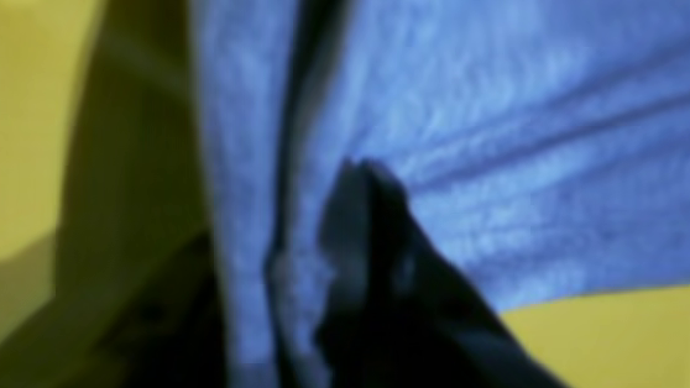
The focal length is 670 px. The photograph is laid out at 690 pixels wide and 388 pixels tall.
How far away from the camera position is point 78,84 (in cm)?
11.4

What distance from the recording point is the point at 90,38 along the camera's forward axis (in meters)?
0.115

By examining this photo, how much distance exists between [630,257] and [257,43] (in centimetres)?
12.3

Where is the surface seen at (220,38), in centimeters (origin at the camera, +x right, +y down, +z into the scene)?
(-2.1, -2.5, 11.3)

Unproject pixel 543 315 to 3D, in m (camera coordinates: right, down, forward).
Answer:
(0.050, 0.031, 0.171)

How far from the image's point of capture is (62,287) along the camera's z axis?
0.367 ft

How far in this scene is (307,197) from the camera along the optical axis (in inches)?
4.16

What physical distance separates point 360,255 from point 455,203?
50 millimetres

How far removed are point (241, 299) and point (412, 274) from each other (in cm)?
2.4

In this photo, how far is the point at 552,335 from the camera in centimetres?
17.3

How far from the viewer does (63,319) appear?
112 mm

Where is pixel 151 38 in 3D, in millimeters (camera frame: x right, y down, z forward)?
(-34, -27, 120)

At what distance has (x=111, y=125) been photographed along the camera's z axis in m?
0.117

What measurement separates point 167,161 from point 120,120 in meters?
0.011

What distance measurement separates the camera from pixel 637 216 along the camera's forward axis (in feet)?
0.605

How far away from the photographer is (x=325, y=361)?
0.097m

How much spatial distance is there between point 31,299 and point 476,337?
7.4 centimetres
